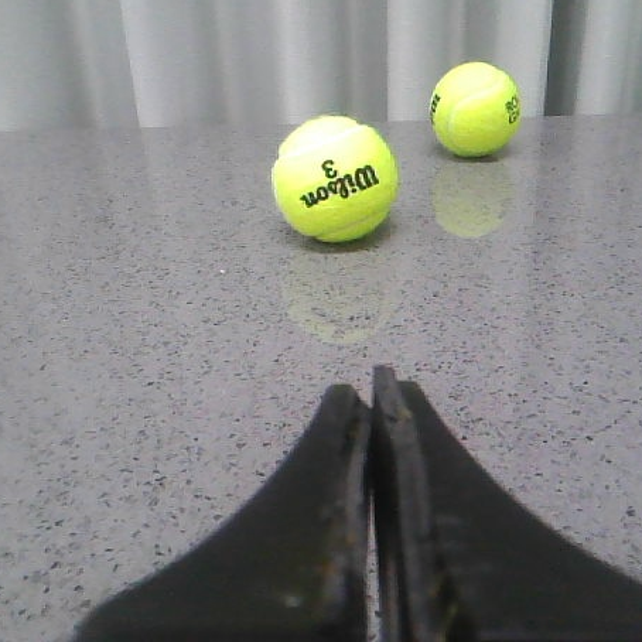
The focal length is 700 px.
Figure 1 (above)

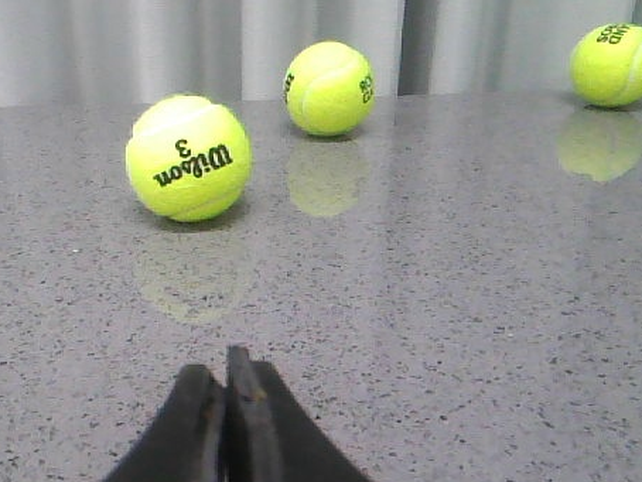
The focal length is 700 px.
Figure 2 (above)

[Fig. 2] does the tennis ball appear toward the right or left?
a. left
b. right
a

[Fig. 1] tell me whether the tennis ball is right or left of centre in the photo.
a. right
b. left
a

